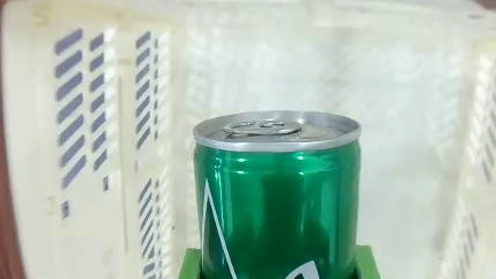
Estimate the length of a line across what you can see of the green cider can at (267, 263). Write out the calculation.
True size ≈ 4.5 cm
Edge pixels: (202, 263), (353, 263)
Apparent size = 353 - 202 = 151 px
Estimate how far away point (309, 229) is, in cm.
10.9
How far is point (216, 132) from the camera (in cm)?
11.9
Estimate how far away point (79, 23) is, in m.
0.190
